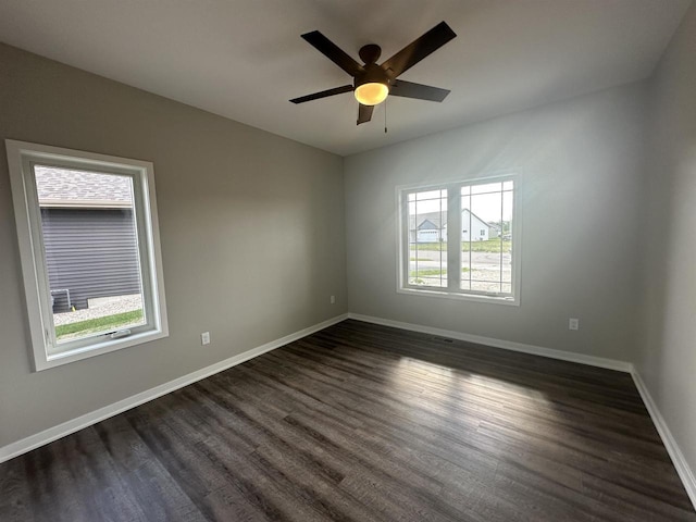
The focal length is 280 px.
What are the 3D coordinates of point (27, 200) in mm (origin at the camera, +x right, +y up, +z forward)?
(-2282, 430, 1999)

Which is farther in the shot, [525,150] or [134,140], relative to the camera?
[525,150]

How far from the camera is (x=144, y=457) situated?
189 centimetres

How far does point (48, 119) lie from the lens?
202cm

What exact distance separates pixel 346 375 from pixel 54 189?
2.91 metres

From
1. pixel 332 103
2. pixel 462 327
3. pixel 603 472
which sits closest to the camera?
pixel 603 472

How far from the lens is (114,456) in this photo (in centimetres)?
191

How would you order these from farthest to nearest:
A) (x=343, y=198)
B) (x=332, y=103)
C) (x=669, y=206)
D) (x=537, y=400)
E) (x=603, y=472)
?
1. (x=343, y=198)
2. (x=332, y=103)
3. (x=537, y=400)
4. (x=669, y=206)
5. (x=603, y=472)

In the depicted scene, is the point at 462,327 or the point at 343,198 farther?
the point at 343,198

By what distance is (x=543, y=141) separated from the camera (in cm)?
299

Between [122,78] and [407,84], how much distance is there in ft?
7.52

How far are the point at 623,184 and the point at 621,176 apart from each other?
0.07 meters

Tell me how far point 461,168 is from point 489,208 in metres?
0.62

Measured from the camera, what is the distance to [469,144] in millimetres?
3439

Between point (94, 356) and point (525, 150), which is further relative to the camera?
point (525, 150)

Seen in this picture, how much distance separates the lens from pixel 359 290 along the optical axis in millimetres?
4719

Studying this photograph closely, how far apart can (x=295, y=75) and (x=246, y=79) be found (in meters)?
0.42

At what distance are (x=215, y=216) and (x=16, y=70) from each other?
1611mm

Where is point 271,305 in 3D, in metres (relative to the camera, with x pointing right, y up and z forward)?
(-1.00, -0.57, 3.65)

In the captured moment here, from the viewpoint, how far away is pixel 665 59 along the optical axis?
2121mm

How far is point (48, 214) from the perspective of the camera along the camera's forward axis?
2105mm

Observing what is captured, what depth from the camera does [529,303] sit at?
3193mm

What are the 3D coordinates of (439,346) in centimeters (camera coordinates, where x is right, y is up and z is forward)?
(116, -107, 353)
